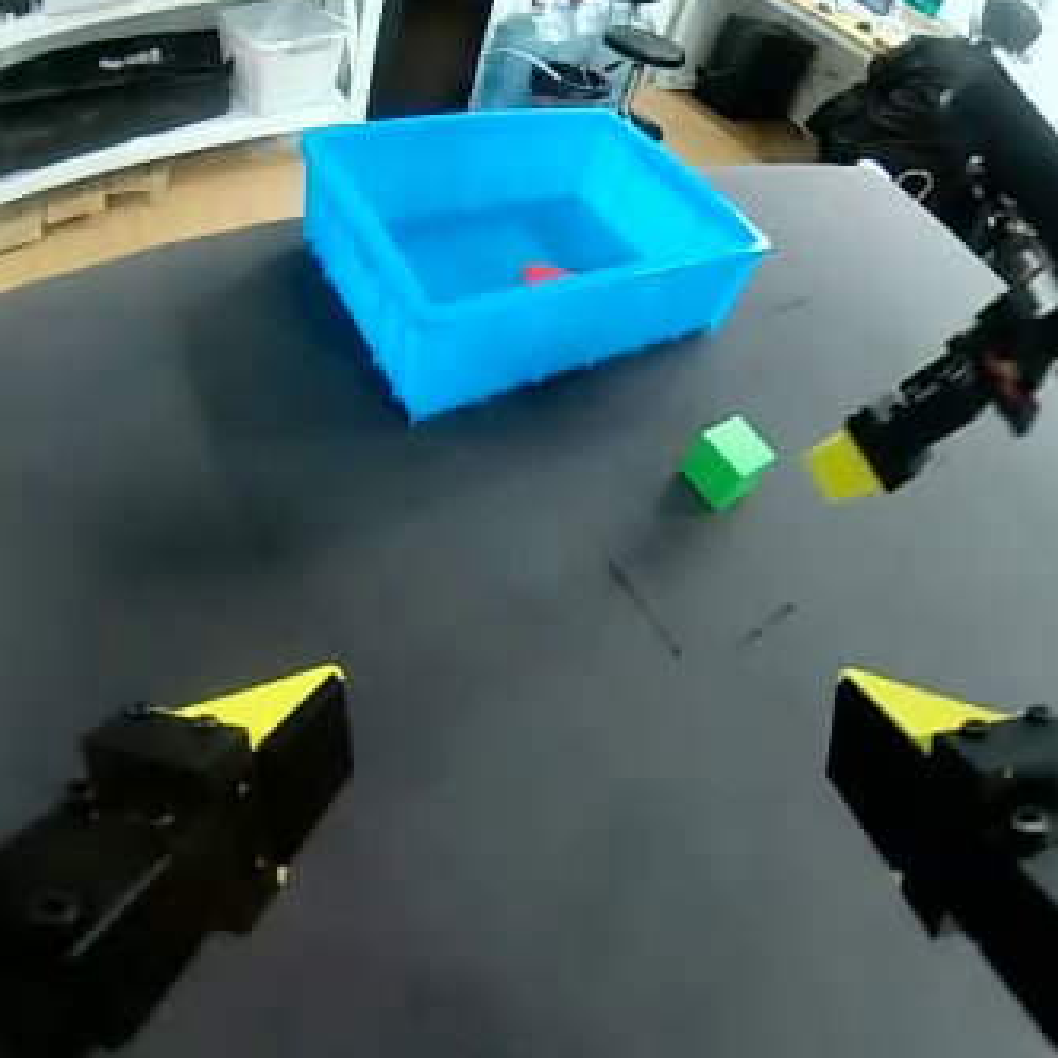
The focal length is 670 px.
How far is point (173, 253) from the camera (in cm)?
33.4
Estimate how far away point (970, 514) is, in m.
0.388
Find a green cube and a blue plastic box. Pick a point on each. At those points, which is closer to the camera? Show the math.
Green cube: pixel (724, 460), depth ≈ 31.3 cm
Blue plastic box: pixel (434, 215), depth ≈ 40.7 cm
Depths: 31.3 < 40.7
Answer: green cube
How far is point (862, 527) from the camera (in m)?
0.350
